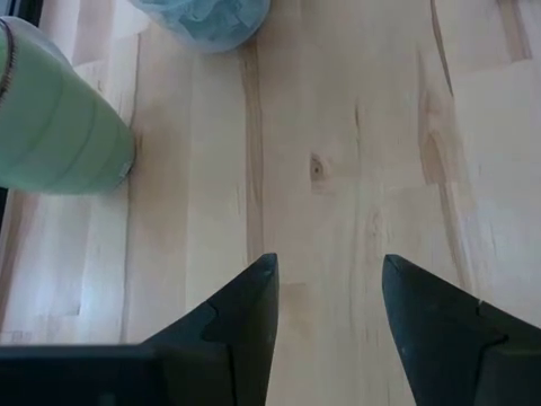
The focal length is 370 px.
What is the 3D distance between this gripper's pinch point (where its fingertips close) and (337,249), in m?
0.098

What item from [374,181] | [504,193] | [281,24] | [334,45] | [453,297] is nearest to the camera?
[453,297]

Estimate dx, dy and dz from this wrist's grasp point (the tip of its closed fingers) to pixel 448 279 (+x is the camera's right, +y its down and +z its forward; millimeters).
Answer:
(71, 18, 70)

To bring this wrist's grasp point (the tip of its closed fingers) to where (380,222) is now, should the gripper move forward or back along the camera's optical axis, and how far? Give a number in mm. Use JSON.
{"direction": "forward", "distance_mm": 91}

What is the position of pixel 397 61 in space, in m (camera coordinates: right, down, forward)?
(0.078, -0.087, 0.220)

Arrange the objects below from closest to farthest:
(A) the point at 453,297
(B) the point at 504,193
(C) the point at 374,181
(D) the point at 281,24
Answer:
(A) the point at 453,297
(B) the point at 504,193
(C) the point at 374,181
(D) the point at 281,24

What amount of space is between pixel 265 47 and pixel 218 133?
2.79 inches

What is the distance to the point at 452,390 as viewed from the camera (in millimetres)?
65

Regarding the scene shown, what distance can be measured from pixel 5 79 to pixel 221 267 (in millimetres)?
147

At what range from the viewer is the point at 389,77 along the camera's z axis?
22.0cm

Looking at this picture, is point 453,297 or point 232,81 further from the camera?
point 232,81

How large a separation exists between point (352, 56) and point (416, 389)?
0.680 ft

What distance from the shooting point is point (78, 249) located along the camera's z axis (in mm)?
282

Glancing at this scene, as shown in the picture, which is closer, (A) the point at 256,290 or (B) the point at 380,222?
(A) the point at 256,290

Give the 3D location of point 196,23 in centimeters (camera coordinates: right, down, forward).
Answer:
(-4.7, -11.5, 23.9)

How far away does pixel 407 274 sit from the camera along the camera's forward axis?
8.7 centimetres

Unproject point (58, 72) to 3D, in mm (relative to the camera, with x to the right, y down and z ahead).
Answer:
(-121, -74, 218)

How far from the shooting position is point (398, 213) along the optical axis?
196mm

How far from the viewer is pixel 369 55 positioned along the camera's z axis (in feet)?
0.752

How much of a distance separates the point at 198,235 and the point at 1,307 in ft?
0.593

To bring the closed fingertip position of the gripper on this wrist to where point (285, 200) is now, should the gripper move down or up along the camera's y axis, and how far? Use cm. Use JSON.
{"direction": "up", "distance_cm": 2.2}

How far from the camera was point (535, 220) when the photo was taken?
16.9cm

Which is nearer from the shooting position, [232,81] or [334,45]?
[334,45]

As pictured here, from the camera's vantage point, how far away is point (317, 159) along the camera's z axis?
224mm

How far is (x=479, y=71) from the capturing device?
0.652ft

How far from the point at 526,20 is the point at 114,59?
30.8 cm

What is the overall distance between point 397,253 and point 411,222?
1.8 centimetres
